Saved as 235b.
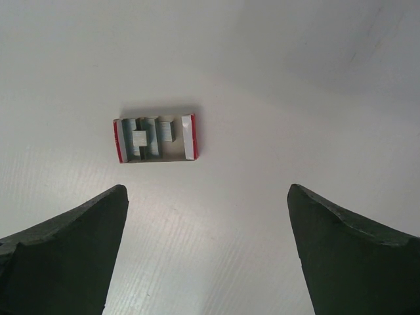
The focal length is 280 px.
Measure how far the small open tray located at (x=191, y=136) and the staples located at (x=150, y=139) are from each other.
~38 mm.
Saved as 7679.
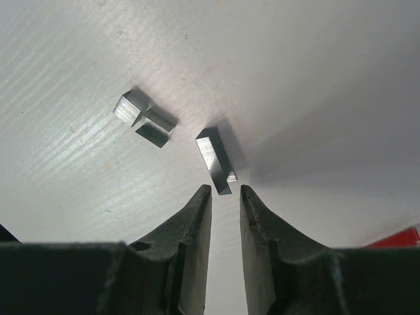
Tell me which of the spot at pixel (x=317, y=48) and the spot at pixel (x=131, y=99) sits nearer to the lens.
The spot at pixel (x=317, y=48).
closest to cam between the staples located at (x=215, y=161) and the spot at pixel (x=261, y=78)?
The spot at pixel (x=261, y=78).
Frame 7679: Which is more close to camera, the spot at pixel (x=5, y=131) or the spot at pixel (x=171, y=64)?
The spot at pixel (x=171, y=64).
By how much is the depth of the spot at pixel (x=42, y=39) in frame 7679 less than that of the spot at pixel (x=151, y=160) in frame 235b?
89 mm.
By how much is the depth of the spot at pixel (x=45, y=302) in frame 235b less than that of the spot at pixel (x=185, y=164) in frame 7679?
89 mm.
